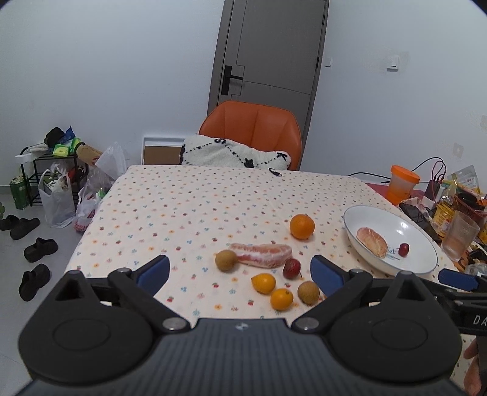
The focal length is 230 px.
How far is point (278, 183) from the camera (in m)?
0.554
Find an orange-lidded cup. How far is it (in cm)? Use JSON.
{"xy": [403, 179], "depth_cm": 53.1}
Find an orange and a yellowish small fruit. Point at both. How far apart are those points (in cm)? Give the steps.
Orange: at (301, 224), depth ≈ 34.4 cm
Yellowish small fruit: at (262, 282), depth ≈ 24.5 cm
Offset across the image ≈ 8.9 cm
Depth offset = 34.4 − 24.5 = 9.9 cm
Straight-line distance = √(offset across the image² + depth offset²) = √(8.9² + 9.9²) = 13.3 cm
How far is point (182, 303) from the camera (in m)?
0.221
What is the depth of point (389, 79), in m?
0.945
